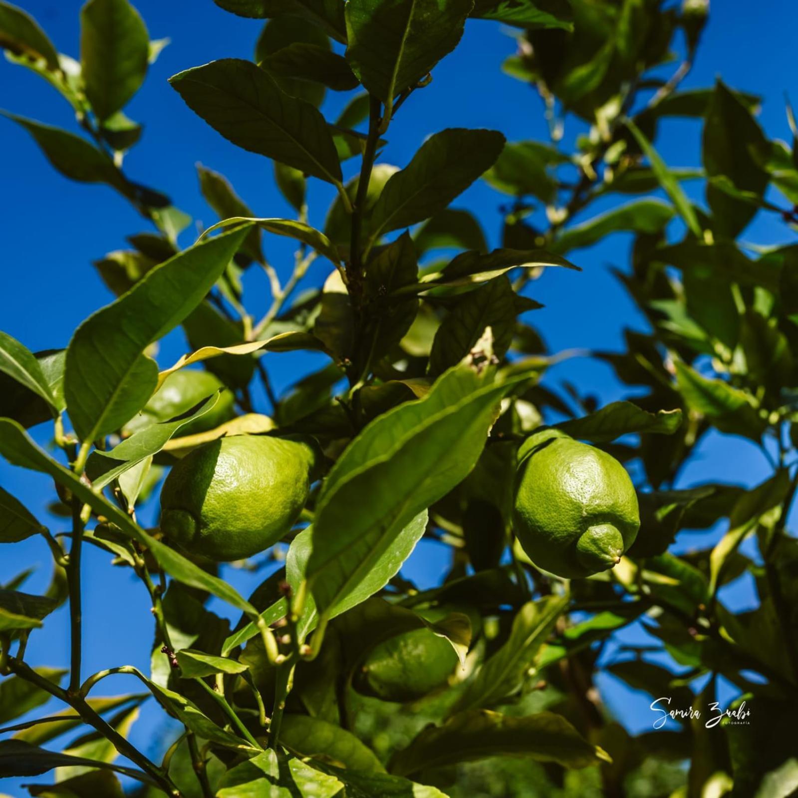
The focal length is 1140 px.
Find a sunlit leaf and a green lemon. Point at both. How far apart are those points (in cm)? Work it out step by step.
Sunlit leaf: at (133, 330), depth ≈ 46.2 cm
Green lemon: at (235, 495), depth ≈ 50.9 cm
Difference in the image plane ≈ 7.9 cm
Depth difference = 50.9 - 46.2 = 4.7 cm
Total distance = √(difference in the image plane² + depth difference²) = √(7.9² + 4.7²) = 9.2 cm
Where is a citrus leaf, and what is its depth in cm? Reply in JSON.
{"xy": [396, 483], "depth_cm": 40.5}
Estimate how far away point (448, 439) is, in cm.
40.1
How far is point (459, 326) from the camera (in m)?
0.59
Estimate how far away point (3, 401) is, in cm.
57.9
